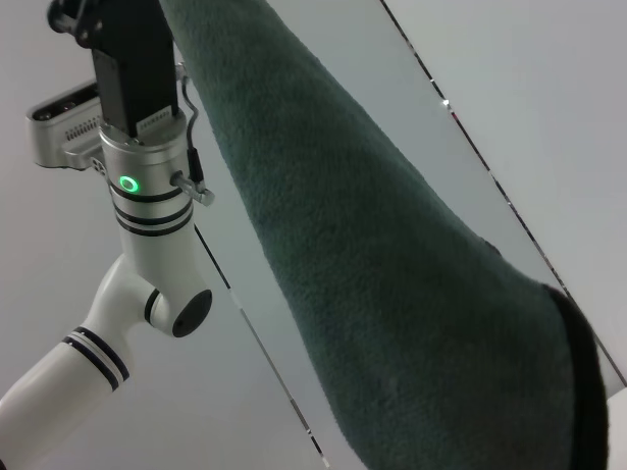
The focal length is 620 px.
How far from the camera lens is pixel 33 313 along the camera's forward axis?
76.6 centimetres

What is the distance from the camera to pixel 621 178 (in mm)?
683

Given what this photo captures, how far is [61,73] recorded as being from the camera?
81.2 cm

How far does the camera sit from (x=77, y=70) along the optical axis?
0.815 metres

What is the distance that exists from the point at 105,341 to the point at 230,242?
30.6 cm

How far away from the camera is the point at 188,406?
2.526 ft

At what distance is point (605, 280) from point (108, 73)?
65.1 cm

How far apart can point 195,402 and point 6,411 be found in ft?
1.077

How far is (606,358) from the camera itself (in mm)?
828

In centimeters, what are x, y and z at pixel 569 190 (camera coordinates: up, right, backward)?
(5.5, 31.3, -75.6)

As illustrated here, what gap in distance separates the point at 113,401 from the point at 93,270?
16.2cm

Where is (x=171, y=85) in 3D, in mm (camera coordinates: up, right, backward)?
(96, -90, -398)

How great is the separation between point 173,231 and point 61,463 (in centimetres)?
43.1

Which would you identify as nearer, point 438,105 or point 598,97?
point 598,97

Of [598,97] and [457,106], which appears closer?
[598,97]

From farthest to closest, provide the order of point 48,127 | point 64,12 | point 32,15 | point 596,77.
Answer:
point 32,15 > point 596,77 > point 48,127 > point 64,12

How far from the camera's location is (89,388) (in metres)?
0.498

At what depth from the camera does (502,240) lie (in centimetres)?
84.5

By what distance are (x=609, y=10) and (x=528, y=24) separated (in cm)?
10.7

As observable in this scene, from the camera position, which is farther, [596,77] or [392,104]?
[392,104]

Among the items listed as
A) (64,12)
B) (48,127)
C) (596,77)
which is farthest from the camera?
(596,77)

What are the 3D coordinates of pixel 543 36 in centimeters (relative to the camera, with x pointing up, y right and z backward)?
(21.9, 25.4, -68.4)

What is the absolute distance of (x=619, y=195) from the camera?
27.41 inches
